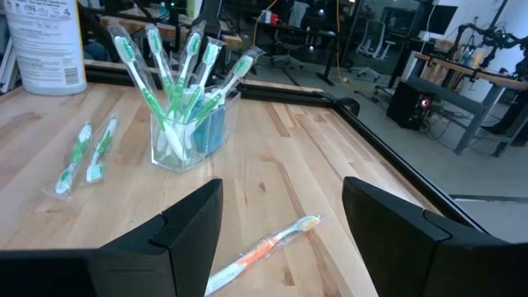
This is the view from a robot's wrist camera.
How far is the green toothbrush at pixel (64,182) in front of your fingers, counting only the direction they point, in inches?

7.1 in.

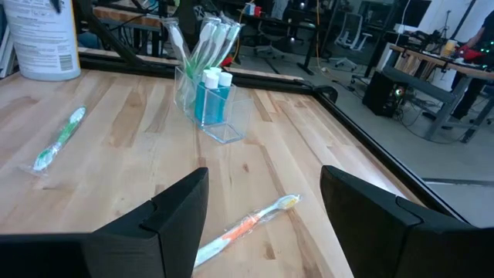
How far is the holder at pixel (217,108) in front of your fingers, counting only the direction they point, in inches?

14.1 in.

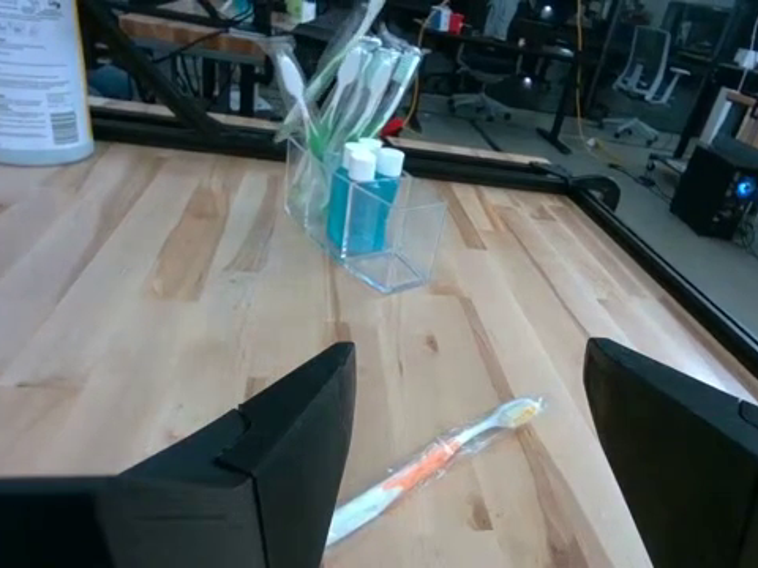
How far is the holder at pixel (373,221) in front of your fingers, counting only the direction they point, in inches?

14.1 in.

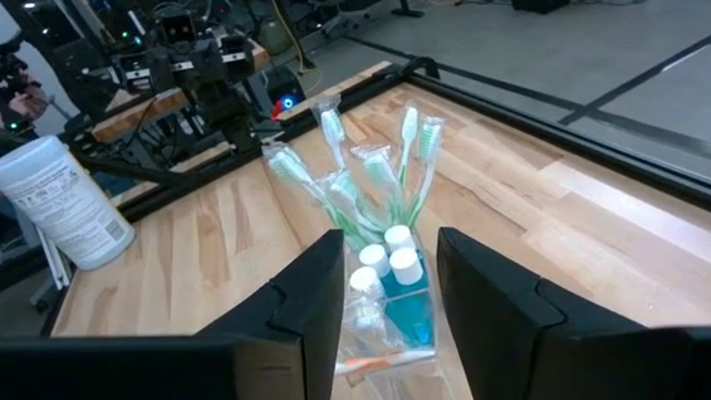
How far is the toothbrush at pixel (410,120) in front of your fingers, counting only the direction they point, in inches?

11.1 in.

